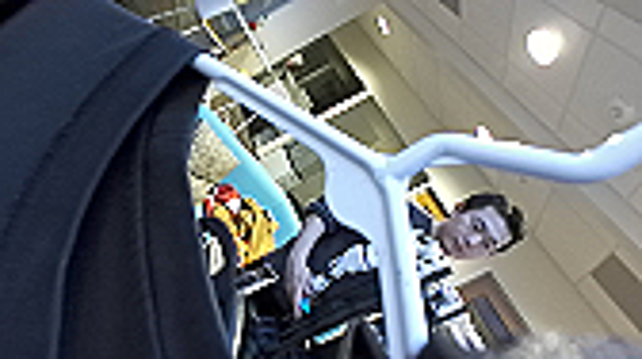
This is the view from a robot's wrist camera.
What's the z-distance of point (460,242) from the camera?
It's 1213 mm away.

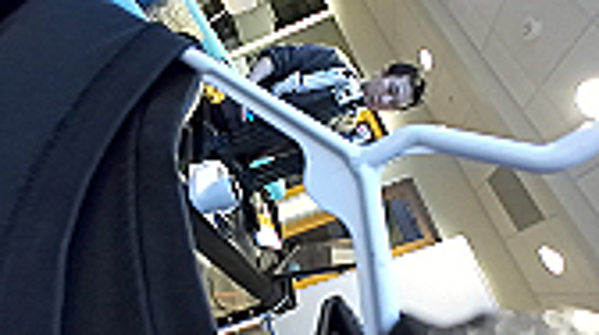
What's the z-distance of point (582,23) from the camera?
It's 1792 mm away.

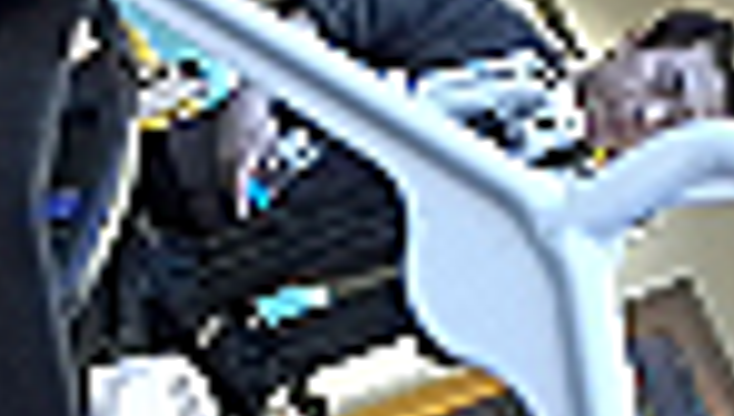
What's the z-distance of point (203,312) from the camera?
It's 1196 mm away.

